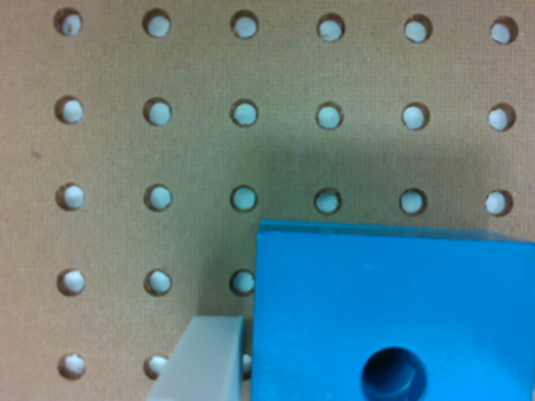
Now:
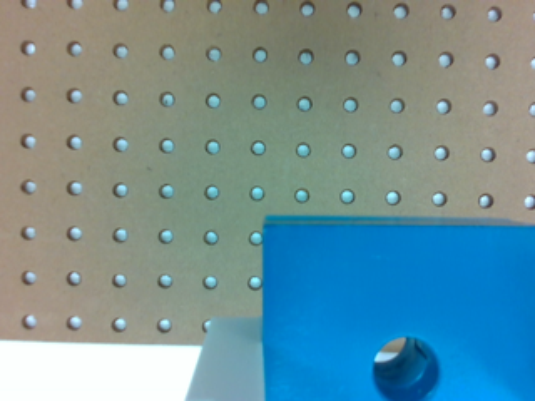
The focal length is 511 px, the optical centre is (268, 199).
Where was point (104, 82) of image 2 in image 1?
out of view
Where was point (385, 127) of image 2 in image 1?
[482, 71]
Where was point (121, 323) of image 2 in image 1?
out of view
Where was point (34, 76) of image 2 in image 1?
out of view
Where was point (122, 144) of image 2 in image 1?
out of view
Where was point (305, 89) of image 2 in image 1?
out of view
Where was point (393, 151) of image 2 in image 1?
[496, 116]
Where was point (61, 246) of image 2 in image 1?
out of view
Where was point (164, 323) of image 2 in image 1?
out of view
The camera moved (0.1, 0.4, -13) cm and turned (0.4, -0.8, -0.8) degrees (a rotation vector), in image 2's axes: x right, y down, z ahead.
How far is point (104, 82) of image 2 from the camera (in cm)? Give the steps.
Match in image 1: out of view, so can't triangulate
Estimated depth ≈ 27.5 cm
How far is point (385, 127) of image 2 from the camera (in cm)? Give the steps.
Match in image 1: (482, 71)
Lens distortion: small
Without the rotation = (482, 71) rotated by (-0.4, 0.8, 0.8) degrees = (492, 77)
Disparity in x = 492 - 385 = 107 px
Pixels from centre = 492 - 268 = 224 px
Depth = (focal length · move right - pixels from centre · move ahead) / disparity = (511 · 0.1 - 224 · (-13)) / 107 = (51.1 - (-2912)) / 107 = 2963.1 / 107 = 27.7 cm
